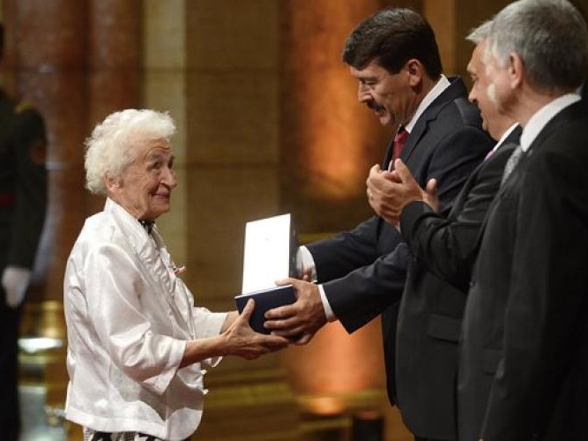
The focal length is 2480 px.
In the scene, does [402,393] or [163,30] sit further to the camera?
[163,30]

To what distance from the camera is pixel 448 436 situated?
21.8ft

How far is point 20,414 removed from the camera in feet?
38.5

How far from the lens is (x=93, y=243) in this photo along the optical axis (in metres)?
6.70

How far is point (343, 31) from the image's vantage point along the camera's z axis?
12749mm

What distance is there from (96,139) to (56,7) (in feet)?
16.9

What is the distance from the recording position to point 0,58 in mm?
11636

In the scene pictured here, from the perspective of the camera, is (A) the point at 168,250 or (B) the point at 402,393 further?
(A) the point at 168,250

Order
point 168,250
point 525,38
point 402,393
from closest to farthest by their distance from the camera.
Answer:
1. point 525,38
2. point 402,393
3. point 168,250

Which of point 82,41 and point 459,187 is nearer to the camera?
point 459,187

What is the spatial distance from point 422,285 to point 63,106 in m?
5.72

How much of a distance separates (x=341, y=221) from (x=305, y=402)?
1035mm

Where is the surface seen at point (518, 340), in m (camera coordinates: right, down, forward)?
(0.46, 0.24, 5.05)

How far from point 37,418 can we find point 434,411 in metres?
5.48

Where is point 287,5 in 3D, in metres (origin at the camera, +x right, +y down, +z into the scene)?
(-0.03, -1.09, 12.66)

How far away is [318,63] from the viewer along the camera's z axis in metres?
12.7

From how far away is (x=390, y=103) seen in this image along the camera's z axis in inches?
298

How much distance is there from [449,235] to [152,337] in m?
0.98

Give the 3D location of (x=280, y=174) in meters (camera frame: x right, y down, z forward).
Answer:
(-0.07, -0.24, 12.73)

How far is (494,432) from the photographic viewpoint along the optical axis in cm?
514

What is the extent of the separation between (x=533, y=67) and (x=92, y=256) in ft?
5.82

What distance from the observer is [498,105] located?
5.51 meters

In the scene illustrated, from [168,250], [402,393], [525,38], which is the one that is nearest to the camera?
[525,38]
